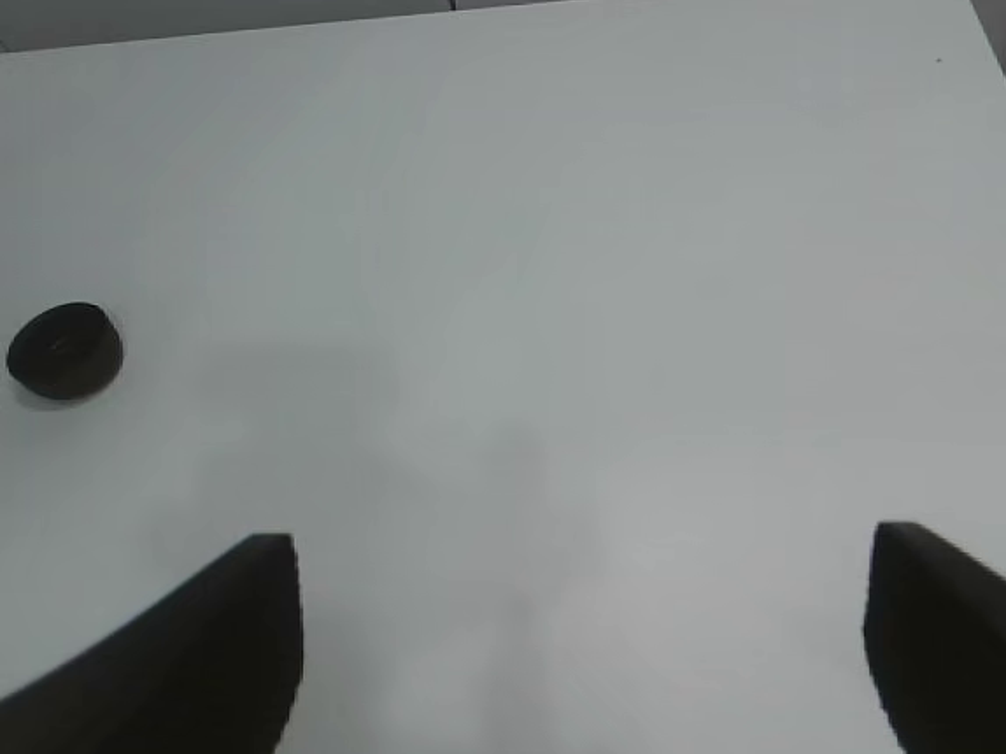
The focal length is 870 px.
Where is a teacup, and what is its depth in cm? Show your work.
Position in the image: (65, 349)
Edges: (43, 312), (86, 397)
Apparent span = sqrt((86 - 43)^2 + (397 - 312)^2) = 95 px
Real span: about 4.9 cm
Distance from the camera = focal length * real span / apparent span = 870 * 4.9 / 95 = 44.9 cm
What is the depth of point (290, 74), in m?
0.558
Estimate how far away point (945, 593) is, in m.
0.097
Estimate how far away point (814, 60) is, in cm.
53.5
